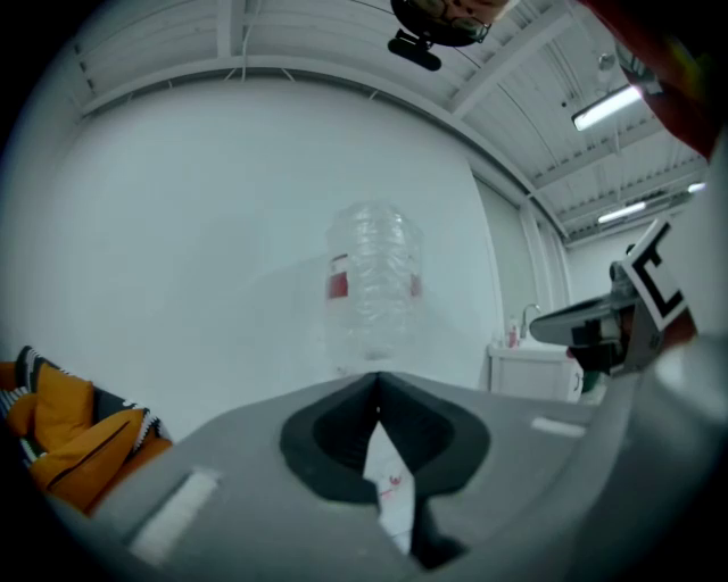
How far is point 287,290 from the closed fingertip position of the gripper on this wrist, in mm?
583

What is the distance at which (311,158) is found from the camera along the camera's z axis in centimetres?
73.5

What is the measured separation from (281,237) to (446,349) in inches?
37.61

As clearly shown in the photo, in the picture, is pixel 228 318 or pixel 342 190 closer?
pixel 228 318

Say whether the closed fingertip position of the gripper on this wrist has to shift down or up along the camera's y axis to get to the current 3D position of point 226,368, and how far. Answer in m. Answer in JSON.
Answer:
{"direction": "down", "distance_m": 0.228}

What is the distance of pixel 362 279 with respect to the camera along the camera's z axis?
40.5 cm

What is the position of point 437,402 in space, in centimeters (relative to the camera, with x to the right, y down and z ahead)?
(2.9, 5.1, 6.5)

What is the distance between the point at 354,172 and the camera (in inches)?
32.19

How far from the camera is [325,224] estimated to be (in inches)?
27.71

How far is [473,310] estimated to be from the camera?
996mm

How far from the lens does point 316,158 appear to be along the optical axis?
0.747 metres

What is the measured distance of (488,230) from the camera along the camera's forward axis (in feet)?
4.228

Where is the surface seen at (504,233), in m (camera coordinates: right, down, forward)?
(1.492, -0.612, 1.587)

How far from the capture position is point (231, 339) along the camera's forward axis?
48.9 centimetres

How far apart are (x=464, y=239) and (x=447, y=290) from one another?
45.2 centimetres

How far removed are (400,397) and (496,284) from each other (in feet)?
4.806

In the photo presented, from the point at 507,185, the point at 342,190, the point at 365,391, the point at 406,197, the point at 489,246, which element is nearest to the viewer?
the point at 365,391

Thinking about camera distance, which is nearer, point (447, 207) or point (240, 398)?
point (240, 398)

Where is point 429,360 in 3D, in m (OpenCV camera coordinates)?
(0.290, 0.361, 0.789)

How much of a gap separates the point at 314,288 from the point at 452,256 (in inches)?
32.66

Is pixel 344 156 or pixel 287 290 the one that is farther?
pixel 344 156

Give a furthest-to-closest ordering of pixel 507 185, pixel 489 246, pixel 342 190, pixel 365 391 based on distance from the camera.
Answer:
pixel 507 185 > pixel 489 246 > pixel 342 190 > pixel 365 391

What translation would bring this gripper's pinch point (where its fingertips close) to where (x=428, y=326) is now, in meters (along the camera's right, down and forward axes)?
(0.280, 0.141, 0.714)

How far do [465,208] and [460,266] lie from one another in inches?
21.81

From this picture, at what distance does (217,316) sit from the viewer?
48.6cm

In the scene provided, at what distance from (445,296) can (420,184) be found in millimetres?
741

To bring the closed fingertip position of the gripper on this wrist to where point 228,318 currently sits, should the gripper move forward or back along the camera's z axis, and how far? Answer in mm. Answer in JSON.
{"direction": "forward", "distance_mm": 388}
